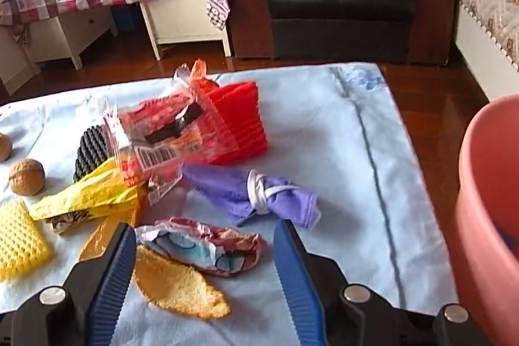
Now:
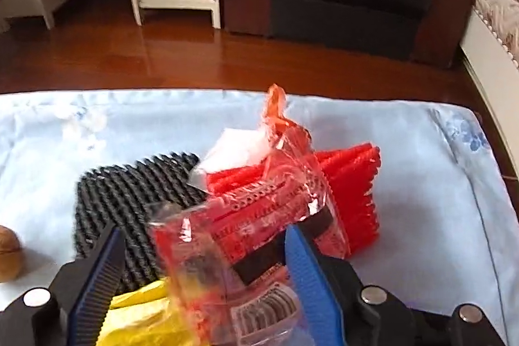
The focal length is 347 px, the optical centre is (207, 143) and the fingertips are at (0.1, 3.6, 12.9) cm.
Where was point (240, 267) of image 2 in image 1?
[149, 137]
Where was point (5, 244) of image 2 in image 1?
[33, 166]
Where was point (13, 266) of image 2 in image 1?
[37, 181]
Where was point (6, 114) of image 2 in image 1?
[38, 106]
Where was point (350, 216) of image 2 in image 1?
[238, 129]
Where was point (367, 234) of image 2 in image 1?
[256, 141]
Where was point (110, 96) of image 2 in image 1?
[108, 88]
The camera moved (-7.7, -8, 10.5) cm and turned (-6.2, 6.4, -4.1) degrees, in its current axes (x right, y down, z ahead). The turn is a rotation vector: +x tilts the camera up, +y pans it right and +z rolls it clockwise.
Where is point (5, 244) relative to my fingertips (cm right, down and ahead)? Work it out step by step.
Match in image 1: (33, 166)
Lens distortion: too large to triangulate
Estimated depth ≈ 16.8 cm
Right of the camera ≈ -11.5 cm
Down from the camera ≈ 5.8 cm
Offset = (right, down, depth) - fingertips = (-11.5, 5.8, 16.8) - (0.1, 3.6, 12.9) = (-11.6, 2.2, 3.9) cm
Between the fingers? no
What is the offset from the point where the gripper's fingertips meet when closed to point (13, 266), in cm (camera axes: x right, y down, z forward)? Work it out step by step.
Match in image 1: (37, 181)
Lens distortion: too large to triangulate
Estimated depth ≈ 16.9 cm
Right of the camera ≈ -11.2 cm
Down from the camera ≈ 7.1 cm
Offset = (right, down, depth) - fingertips = (-11.2, 7.1, 16.9) - (0.1, 3.6, 12.9) = (-11.3, 3.5, 4.0) cm
Between the fingers? no
